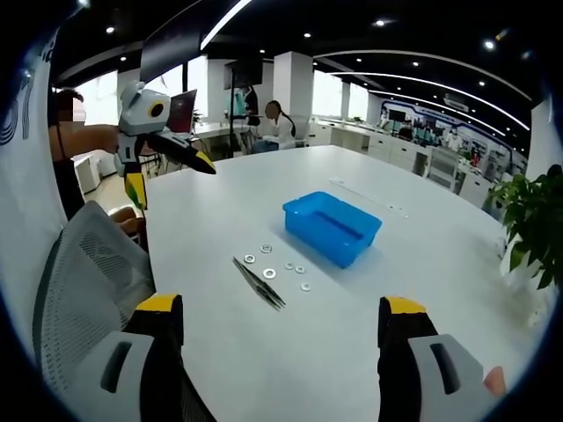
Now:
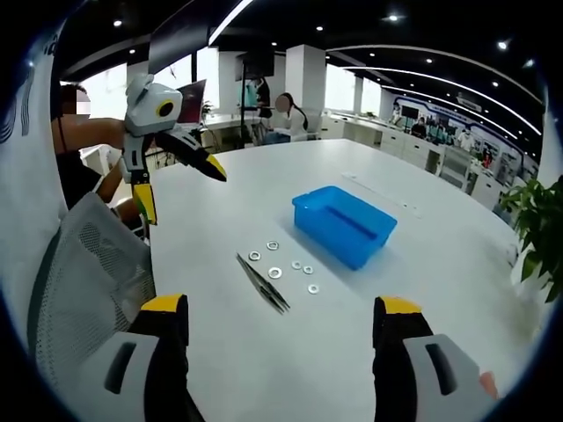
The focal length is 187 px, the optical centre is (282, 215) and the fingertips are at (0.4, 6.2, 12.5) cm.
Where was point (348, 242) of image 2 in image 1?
[336, 242]
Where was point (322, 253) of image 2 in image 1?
[312, 254]
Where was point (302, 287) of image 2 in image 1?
[295, 285]
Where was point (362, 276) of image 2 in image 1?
[351, 273]
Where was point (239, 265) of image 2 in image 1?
[236, 268]
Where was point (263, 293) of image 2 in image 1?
[259, 292]
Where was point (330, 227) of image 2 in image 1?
[319, 230]
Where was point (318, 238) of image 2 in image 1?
[309, 241]
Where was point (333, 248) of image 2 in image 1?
[323, 249]
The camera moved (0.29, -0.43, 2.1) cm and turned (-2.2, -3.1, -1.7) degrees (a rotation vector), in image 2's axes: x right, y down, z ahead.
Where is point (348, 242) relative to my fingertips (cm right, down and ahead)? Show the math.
Match in image 1: (336, 242)
Lens distortion: small
Corrected for the turn = (336, 242) rotated by (2.2, 3.1, 1.7) degrees = (346, 237)
Disparity in y = 237 - 242 = -5 px, too small to triangulate
Estimated depth ≈ 26.1 cm
Right of the camera ≈ 9.8 cm
Down from the camera ≈ 3.9 cm
From the fingertips = (right, down, depth) - fingertips = (9.8, 3.9, 26.1) - (0.4, 6.2, 12.5) = (9.4, -2.3, 13.6) cm
Between the fingers? no
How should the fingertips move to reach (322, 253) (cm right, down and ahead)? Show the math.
Match in image 1: (312, 254)
Lens distortion: small
Corrected for the turn = (312, 254) rotated by (2.2, 3.1, 1.7) degrees = (321, 248)
Disparity in y = 248 - 253 = -5 px, too small to triangulate
Estimated depth ≈ 30.0 cm
Right of the camera ≈ 6.6 cm
Down from the camera ≈ 6.3 cm
From the fingertips = (right, down, depth) - fingertips = (6.6, 6.3, 30.0) - (0.4, 6.2, 12.5) = (6.2, 0.1, 17.5) cm
Between the fingers? no
